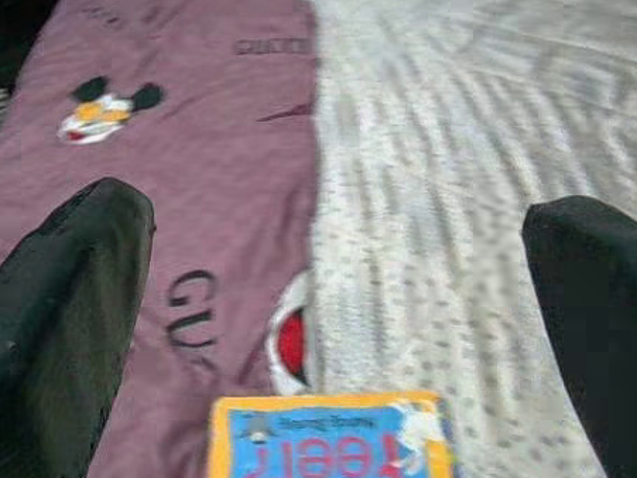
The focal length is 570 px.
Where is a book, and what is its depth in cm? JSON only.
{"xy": [363, 463], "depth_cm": 38.4}
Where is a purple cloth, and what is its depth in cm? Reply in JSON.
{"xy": [202, 24], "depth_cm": 82.7}
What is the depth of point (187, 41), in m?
0.804
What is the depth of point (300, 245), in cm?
52.5
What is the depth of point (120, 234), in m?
0.083
